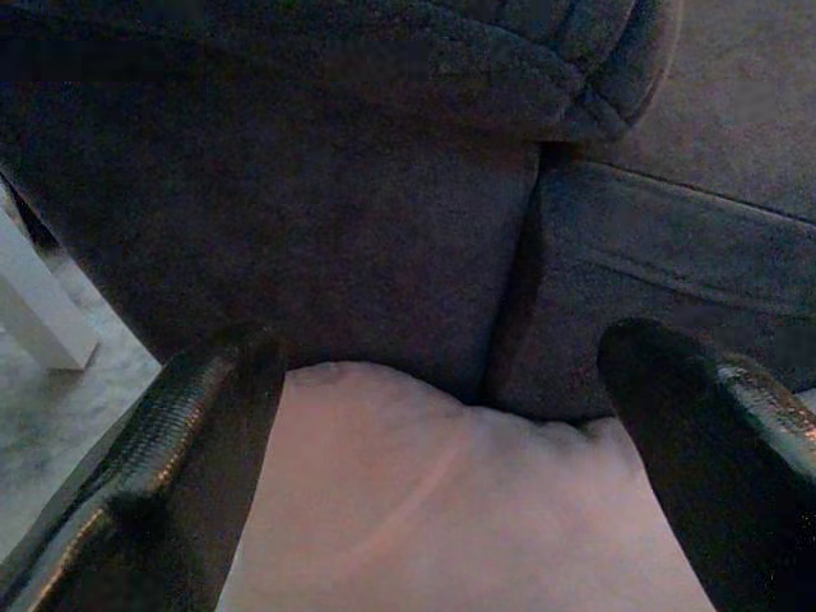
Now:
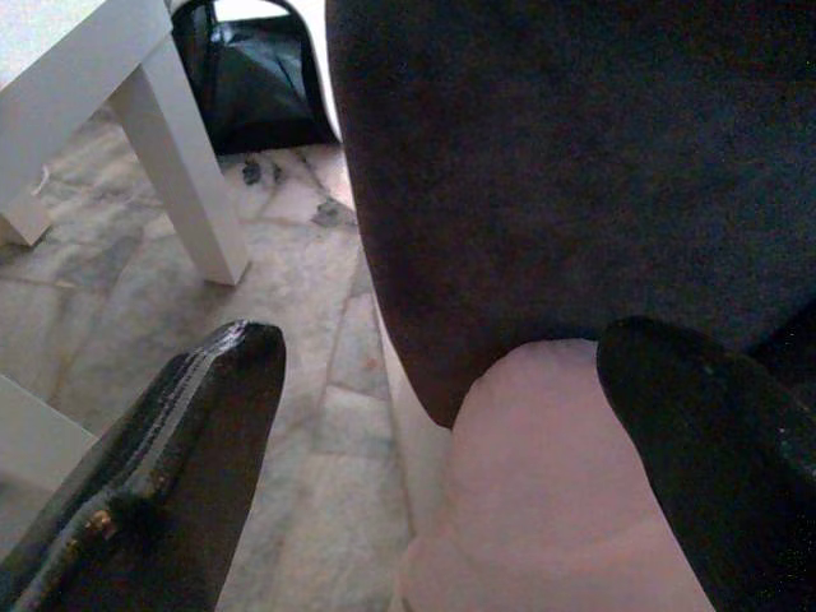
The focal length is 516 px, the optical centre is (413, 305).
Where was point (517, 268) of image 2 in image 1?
[243, 307]
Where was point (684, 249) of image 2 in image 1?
[363, 268]
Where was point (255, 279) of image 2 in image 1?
[104, 360]
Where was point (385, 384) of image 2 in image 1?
hidden
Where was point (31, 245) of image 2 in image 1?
out of view
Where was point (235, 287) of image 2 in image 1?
[83, 371]
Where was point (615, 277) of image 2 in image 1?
[326, 301]
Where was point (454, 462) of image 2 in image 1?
hidden
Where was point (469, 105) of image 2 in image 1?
[117, 177]
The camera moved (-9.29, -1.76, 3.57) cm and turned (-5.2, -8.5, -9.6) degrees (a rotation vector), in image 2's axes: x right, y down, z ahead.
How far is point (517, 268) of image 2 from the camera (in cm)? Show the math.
Same point in image 1: (243, 307)
Lens distortion: small
Corrected for the turn = (243, 307) rotated by (5.2, 8.5, 9.6) degrees = (329, 240)
Parallax in x = 329 - 517 = -188 px
Pixels from centre = 329 - 413 = -84 px
Depth = (focal length * move right - pixels from centre * move ahead) / parallax = (516 * (-9.29) - (-84) * 3.57) / (-188) = (-4793.64 - (-299.88)) / (-188) = -4493.76 / (-188) = 23.9 cm
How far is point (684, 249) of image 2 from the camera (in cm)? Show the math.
Same point in image 1: (363, 268)
Lens distortion: small
Corrected for the turn = (363, 268) rotated by (5.2, 8.5, 9.6) degrees = (450, 219)
Parallax in x = 450 - 684 = -234 px
Pixels from centre = 450 - 413 = 37 px
Depth = (focal length * move right - pixels from centre * move ahead) / parallax = (516 * (-9.29) - 37 * 3.57) / (-234) = (-4793.64 - 132.09) / (-234) = -4925.73 / (-234) = 21.1 cm
